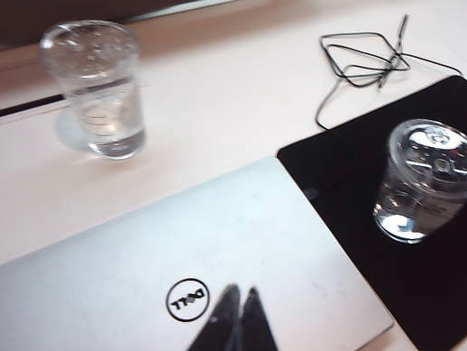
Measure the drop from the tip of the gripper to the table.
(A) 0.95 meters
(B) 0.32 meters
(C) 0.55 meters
B
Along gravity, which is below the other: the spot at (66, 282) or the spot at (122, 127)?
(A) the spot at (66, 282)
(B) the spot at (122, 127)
A
